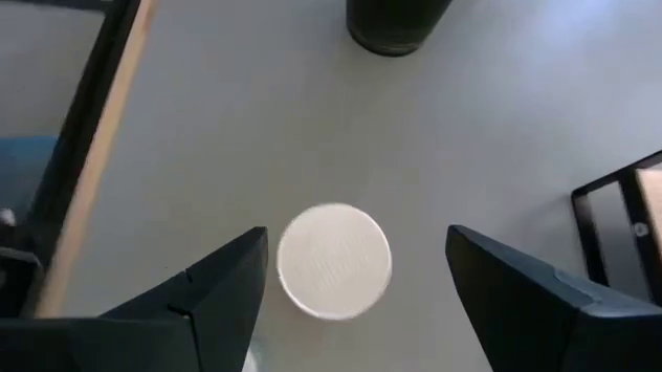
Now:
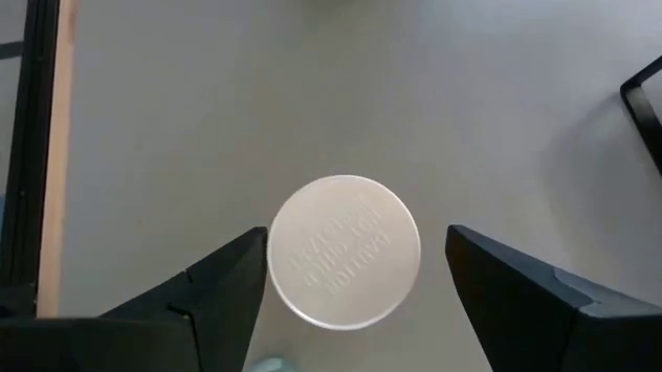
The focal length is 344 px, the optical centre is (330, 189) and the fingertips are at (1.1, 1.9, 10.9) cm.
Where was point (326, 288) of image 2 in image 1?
[317, 285]
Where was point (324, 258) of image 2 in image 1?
[319, 263]
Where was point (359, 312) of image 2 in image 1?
[342, 306]
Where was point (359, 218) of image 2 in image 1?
[349, 236]
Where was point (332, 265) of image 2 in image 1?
[324, 269]
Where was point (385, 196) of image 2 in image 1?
[370, 224]
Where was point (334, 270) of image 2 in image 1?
[325, 273]
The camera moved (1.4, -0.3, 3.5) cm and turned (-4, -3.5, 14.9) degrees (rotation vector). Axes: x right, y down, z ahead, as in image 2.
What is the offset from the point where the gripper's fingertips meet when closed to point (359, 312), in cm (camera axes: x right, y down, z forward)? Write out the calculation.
Match in image 1: (342, 306)
Lens distortion: small
Without the rotation = (342, 306) rotated by (4, 3.5, -14.9) degrees = (389, 271)
Parallax in y = 271 - 312 = -41 px
Pixels from centre = 271 - 189 = 82 px
Depth = (focal length * move down - pixels from centre * move ahead) / parallax = (344 * (-0.3) - 82 * 3.5) / (-41) = (-103.2 - 287) / (-41) = -390.2 / (-41) = 9.5 cm
Right of the camera = (x - centre x) * depth / focal length = (359 - 330) * 9.5 / 344 = 0.8 cm
Down from the camera = (y - centre y) * depth / focal length = (312 - 189) * 9.5 / 344 = 3.4 cm
From the fingertips = (right, down, depth) - fingertips = (0.8, 3.4, 9.5) - (1.1, 1.9, 10.9) = (-0.3, 1.5, -1.4) cm
Between the fingers? yes
